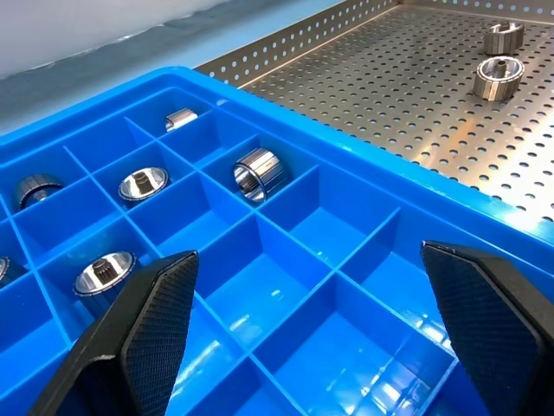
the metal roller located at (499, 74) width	3.7 cm.
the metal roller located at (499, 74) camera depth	32.5 cm.
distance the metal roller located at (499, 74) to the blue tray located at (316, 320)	31.4 cm.
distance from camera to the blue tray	16.2 cm.
